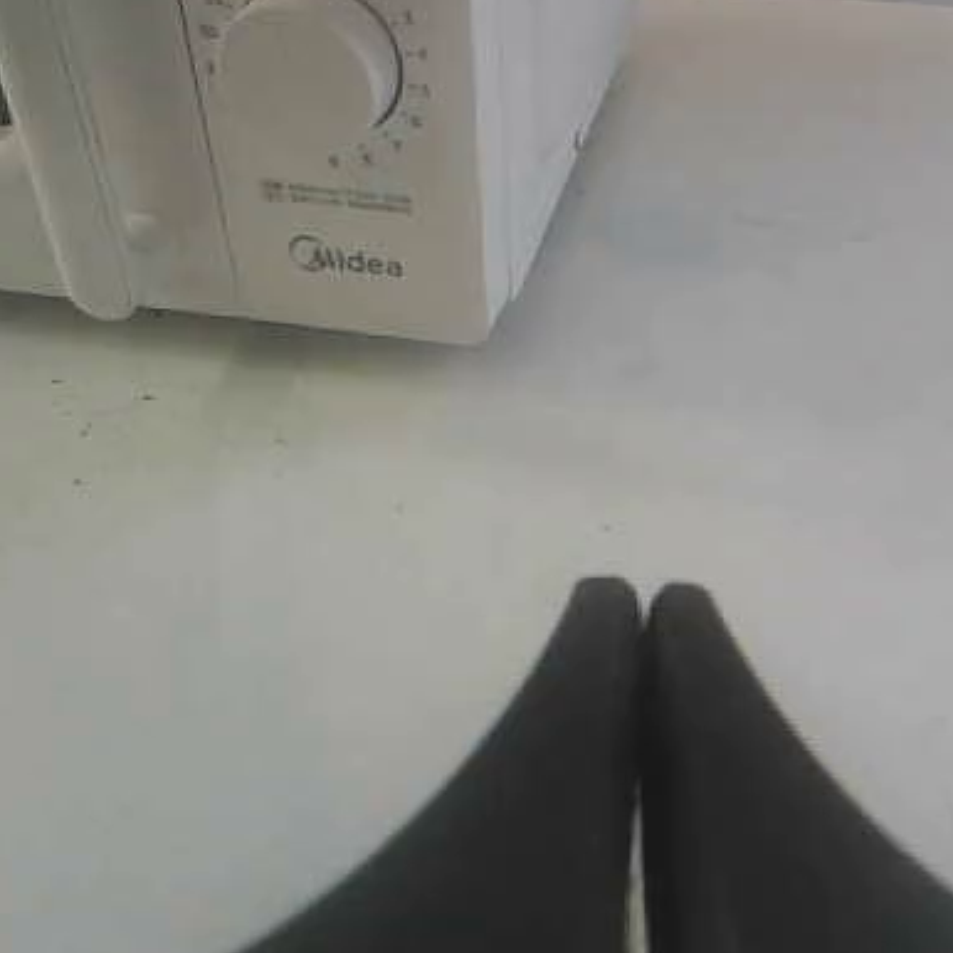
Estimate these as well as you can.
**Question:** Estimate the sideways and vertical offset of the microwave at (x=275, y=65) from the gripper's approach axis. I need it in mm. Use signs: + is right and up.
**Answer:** (-93, 29)

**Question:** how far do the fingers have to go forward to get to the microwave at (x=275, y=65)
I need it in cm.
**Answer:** 22.4

